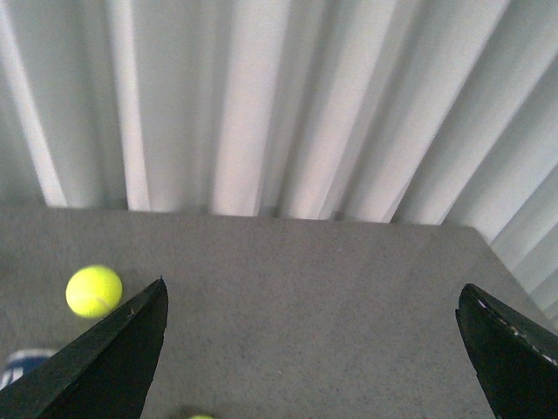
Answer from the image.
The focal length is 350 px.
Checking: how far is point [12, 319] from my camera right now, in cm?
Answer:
44.5 cm
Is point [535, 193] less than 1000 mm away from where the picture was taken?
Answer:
Yes
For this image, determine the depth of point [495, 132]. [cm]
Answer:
60.9 cm
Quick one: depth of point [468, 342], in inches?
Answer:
3.7 in
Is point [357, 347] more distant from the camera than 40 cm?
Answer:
Yes
